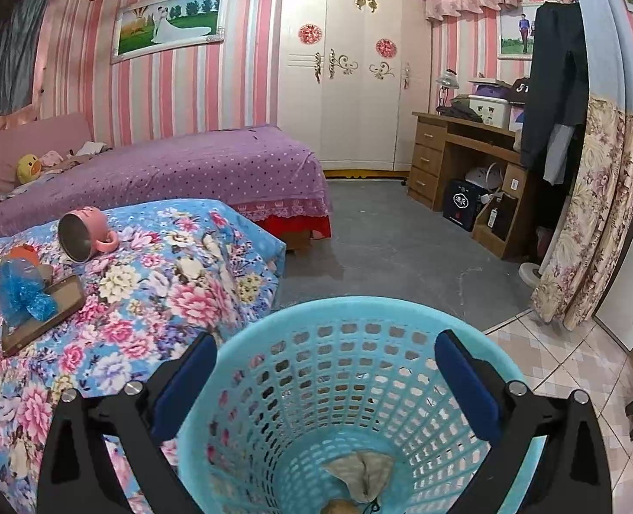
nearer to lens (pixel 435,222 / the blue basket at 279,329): The blue basket at 279,329.
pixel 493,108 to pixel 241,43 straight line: 8.2 ft.
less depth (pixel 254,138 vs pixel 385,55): Pixel 254,138.
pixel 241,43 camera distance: 6.8 ft.
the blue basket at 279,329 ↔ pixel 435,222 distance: 5.7 ft.
